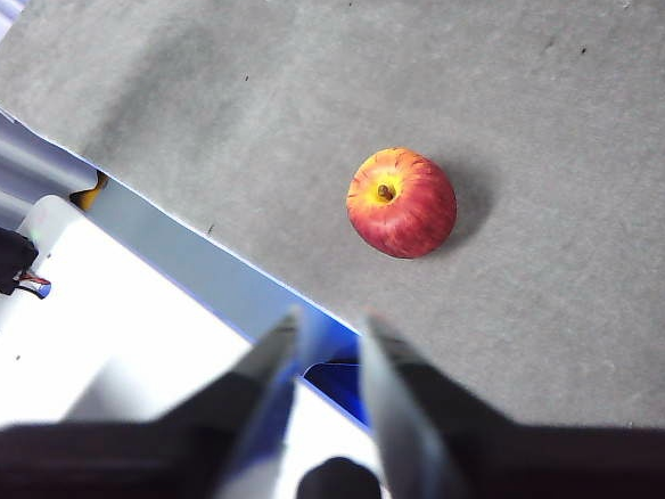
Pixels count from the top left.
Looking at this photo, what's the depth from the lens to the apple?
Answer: 32.0 cm
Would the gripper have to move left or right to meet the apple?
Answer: Right
